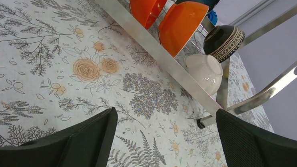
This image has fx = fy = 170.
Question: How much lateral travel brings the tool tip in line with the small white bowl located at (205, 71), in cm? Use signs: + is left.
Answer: -7.7

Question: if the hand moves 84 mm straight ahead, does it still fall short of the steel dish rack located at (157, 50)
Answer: yes

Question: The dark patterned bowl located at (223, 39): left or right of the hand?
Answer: right

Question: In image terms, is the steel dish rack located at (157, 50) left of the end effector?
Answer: yes

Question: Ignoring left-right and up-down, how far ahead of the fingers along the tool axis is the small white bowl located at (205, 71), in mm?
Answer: 164

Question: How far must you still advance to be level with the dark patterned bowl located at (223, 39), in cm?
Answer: 27.2

